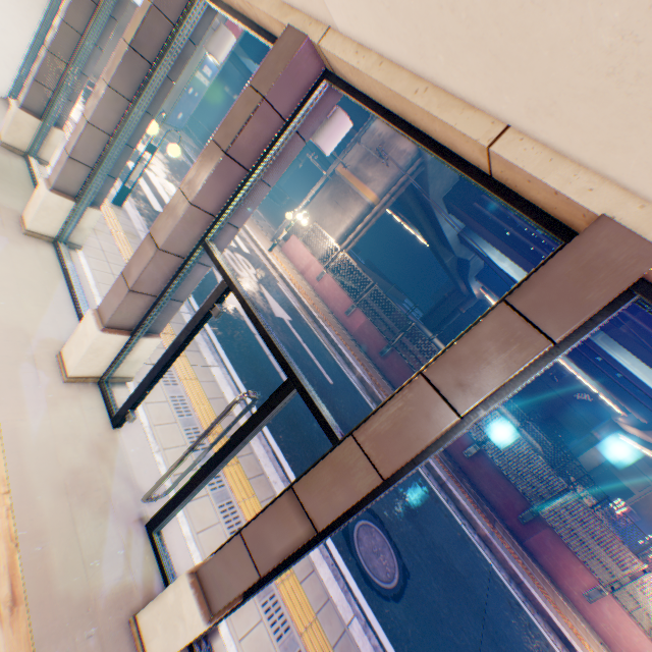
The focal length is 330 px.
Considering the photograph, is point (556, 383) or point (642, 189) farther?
point (556, 383)

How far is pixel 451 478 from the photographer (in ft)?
33.3

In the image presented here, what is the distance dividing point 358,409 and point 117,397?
264 inches

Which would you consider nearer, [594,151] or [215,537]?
[594,151]

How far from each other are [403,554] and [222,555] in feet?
16.7

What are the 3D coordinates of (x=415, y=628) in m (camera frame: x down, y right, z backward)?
(4.61, 1.36, -4.98)

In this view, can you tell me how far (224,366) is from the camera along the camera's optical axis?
6.46 metres

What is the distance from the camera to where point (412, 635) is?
484cm

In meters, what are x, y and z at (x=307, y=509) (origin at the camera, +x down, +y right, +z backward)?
(1.16, -0.12, -2.05)

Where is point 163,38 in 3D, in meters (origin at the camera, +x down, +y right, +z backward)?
(-3.80, -2.14, -4.30)

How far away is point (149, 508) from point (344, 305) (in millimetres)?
11561

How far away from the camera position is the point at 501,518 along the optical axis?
34.2 feet

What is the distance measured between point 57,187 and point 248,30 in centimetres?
356

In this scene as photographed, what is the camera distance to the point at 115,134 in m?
4.73

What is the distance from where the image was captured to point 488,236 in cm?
1755

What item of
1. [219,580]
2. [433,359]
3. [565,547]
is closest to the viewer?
[433,359]

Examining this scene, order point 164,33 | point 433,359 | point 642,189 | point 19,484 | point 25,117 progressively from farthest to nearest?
point 25,117, point 164,33, point 19,484, point 433,359, point 642,189

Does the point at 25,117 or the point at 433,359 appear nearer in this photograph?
the point at 433,359

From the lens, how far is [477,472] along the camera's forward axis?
10922 millimetres

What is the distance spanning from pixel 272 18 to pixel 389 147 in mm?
14669

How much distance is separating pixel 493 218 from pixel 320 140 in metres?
16.2

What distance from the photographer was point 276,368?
7.89 m

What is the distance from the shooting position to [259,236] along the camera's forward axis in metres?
15.8
